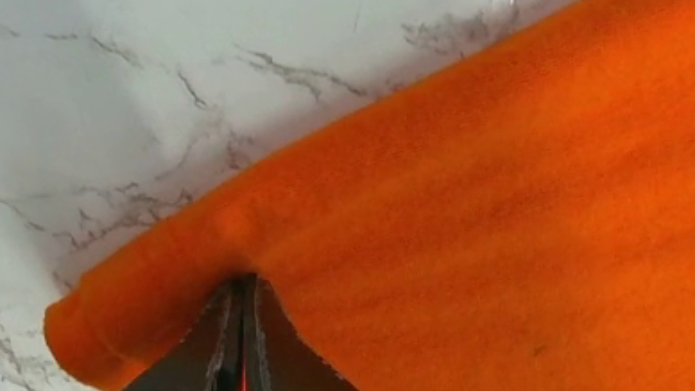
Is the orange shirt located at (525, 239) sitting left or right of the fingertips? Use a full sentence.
The lateral correction needed for the orange shirt located at (525, 239) is to the right.
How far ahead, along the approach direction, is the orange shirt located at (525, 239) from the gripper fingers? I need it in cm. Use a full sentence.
To be level with the orange shirt located at (525, 239), the gripper must still advance 0.7 cm.
